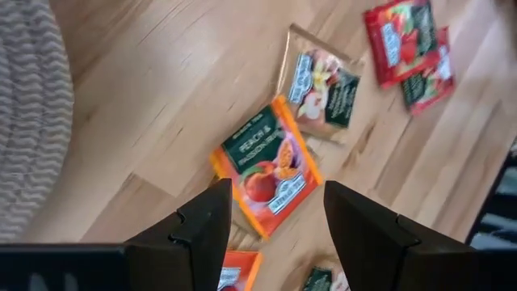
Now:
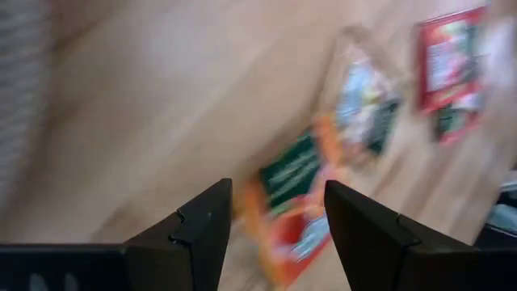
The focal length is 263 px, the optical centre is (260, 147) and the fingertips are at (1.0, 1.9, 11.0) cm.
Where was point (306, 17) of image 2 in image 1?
[256, 23]
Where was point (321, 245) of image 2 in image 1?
[295, 201]
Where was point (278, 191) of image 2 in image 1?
[245, 158]
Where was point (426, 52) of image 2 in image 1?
[378, 33]
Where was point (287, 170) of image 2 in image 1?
[250, 142]
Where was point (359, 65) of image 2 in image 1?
[310, 52]
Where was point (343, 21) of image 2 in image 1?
[289, 21]
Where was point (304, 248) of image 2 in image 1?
[278, 203]
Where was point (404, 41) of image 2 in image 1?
[357, 25]
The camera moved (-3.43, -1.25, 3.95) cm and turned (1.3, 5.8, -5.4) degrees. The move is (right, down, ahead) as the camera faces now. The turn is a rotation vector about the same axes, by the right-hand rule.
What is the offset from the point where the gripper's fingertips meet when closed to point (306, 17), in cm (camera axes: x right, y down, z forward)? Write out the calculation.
Match in image 1: (256, 23)
Lens distortion: small
With the camera's turn undone = (256, 23) rotated by (-1.3, -5.8, 5.4) degrees = (241, 29)
Parallax in x = 241 - 306 = -65 px
Pixels from centre = 241 - 260 = -19 px
Depth = (focal length * move right - pixels from centre * move ahead) / parallax = (263 * (-3.43) - (-19) * 3.95) / (-65) = (-902.09 - (-75.05)) / (-65) = -827.04 / (-65) = 12.7 cm
Right of the camera = (x - centre x) * depth / focal length = (306 - 260) * 12.7 / 263 = 2.2 cm
Down from the camera = (y - centre y) * depth / focal length = (17 - 147) * 12.7 / 263 = -6.3 cm
Offset = (right, down, depth) - fingertips = (2.2, -6.3, 12.7) - (1.0, 1.9, 11.0) = (1.2, -8.2, 1.7) cm
Between the fingers? no
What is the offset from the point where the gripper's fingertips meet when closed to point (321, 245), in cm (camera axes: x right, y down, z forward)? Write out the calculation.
Match in image 1: (295, 201)
Lens distortion: small
With the camera's turn undone = (295, 201) rotated by (-1.3, -5.8, 5.4) degrees = (263, 209)
Parallax in x = 263 - 321 = -58 px
Pixels from centre = 263 - 260 = 3 px
Depth = (focal length * move right - pixels from centre * move ahead) / parallax = (263 * (-3.43) - 3 * 3.95) / (-58) = (-902.09 - 11.85) / (-58) = -913.94 / (-58) = 15.8 cm
Right of the camera = (x - centre x) * depth / focal length = (321 - 260) * 15.8 / 263 = 3.7 cm
Down from the camera = (y - centre y) * depth / focal length = (245 - 147) * 15.8 / 263 = 5.9 cm
Offset = (right, down, depth) - fingertips = (3.7, 5.9, 15.8) - (1.0, 1.9, 11.0) = (2.7, 4.0, 4.8) cm
Between the fingers? no
